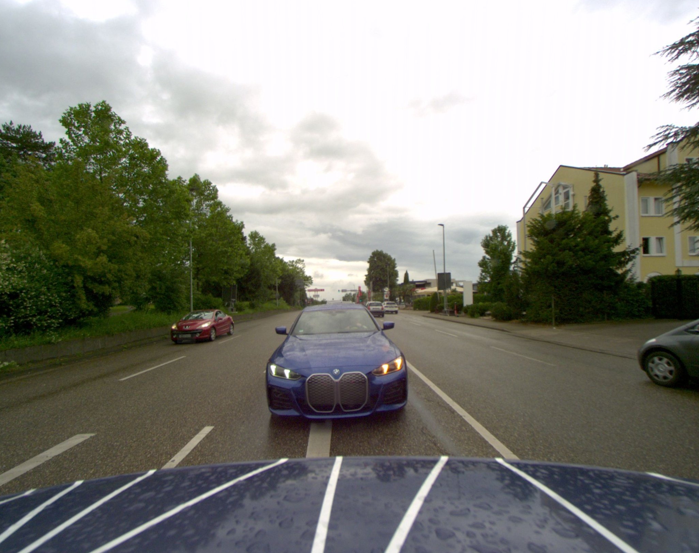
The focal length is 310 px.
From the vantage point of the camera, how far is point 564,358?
8.71 m

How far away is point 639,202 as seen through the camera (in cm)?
2529

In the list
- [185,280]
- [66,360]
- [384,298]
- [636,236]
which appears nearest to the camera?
[66,360]

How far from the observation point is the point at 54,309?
31.4 feet

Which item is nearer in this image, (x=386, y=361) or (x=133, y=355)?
(x=386, y=361)

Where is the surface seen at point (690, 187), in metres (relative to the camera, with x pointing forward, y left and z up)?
(10.11, -10.41, 2.68)

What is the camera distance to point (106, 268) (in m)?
10.5

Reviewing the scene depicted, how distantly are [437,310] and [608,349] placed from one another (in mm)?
23412

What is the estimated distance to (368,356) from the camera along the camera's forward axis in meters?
4.07

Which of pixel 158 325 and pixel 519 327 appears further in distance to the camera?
pixel 519 327

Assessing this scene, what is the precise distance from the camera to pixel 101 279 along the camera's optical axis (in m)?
10.8

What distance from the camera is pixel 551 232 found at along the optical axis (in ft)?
52.6

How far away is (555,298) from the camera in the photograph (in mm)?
15404

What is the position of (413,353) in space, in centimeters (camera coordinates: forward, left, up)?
(929, -193, -233)

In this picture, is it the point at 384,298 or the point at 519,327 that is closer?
the point at 519,327

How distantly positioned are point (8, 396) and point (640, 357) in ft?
50.6

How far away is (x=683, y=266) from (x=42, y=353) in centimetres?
3930

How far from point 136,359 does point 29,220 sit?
623cm

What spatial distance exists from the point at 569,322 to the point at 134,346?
20063mm

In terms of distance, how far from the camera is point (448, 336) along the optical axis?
13.5m

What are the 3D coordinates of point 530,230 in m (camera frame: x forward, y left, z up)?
(17.06, -9.60, 2.34)

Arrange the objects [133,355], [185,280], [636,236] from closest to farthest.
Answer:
[133,355]
[185,280]
[636,236]

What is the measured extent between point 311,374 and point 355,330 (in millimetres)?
2202
